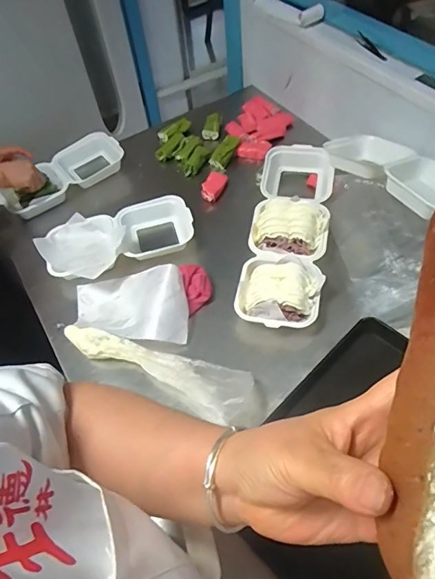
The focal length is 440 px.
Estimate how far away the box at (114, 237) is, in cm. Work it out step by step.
Opposite edges: (43, 258), (190, 208)
True size ≈ 30.5 cm
Size in the image = √((190 − 43)² + (258 − 208)²) = 155 px
Distance = focal length × true size / size in the image = 440 × 30.5 / 155 = 86.6 cm
